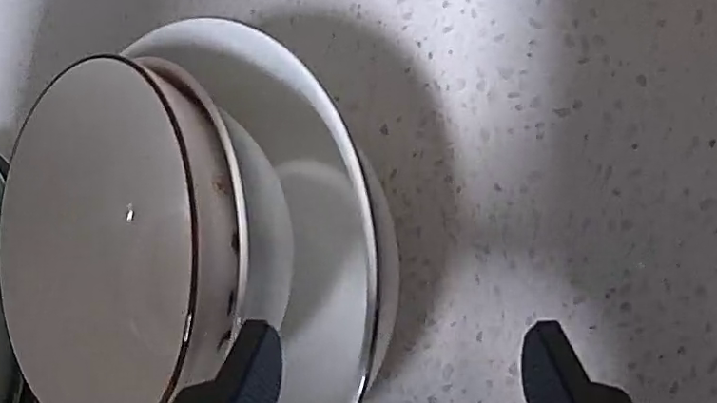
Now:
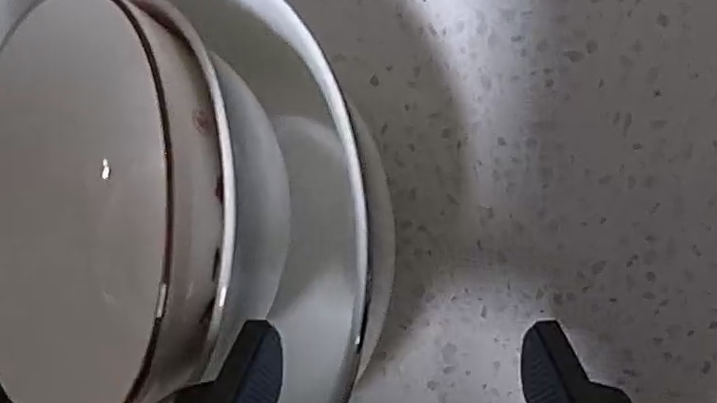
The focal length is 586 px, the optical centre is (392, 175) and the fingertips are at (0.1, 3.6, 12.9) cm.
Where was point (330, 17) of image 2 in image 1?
[345, 69]
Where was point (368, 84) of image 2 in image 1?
[378, 132]
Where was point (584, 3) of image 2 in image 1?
[573, 64]
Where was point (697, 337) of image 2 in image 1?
[666, 362]
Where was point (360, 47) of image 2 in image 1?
[372, 98]
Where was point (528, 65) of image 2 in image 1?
[522, 119]
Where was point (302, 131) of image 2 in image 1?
[313, 174]
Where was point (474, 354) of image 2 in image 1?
[470, 374]
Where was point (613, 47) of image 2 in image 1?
[597, 104]
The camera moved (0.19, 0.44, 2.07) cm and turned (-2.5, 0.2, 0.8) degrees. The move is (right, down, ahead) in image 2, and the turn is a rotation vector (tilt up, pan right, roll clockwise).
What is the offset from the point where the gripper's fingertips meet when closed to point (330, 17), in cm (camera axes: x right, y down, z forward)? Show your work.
Same point in image 1: (345, 69)
Lens distortion: too large to triangulate
Depth: about 18.2 cm
Right of the camera: about -2.0 cm
Down from the camera: about -5.1 cm
From the fingertips = (right, down, depth) - fingertips = (-2.0, -5.1, 18.2) - (0.1, 3.6, 12.9) = (-2.1, -8.7, 5.3) cm
If I closed now, would that point be between the fingertips? no
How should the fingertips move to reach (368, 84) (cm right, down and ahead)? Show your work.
Same point in image 1: (378, 132)
Lens distortion: small
Corrected for the turn = (378, 132) rotated by (2.5, -0.2, -0.8) degrees = (375, 106)
Parallax in y = 106 - 84 = 22 px
Pixels from centre = 106 - 175 = -69 px
Depth = (focal length * move down - pixels from centre * move ahead) / parallax = (586 * 0.44 - (-69) * 2.07) / 22 = (257.84 - (-142.83)) / 22 = 400.67 / 22 = 18.2 cm
Right of the camera = (x - centre x) * depth / focal length = (368 - 392) * 18.2 / 586 = -0.7 cm
Down from the camera = (y - centre y) * depth / focal length = (84 - 175) * 18.2 / 586 = -2.8 cm
From the fingertips = (right, down, depth) - fingertips = (-0.7, -2.8, 18.2) - (0.1, 3.6, 12.9) = (-0.8, -6.4, 5.3) cm
If I closed now, would that point be between the fingertips? no
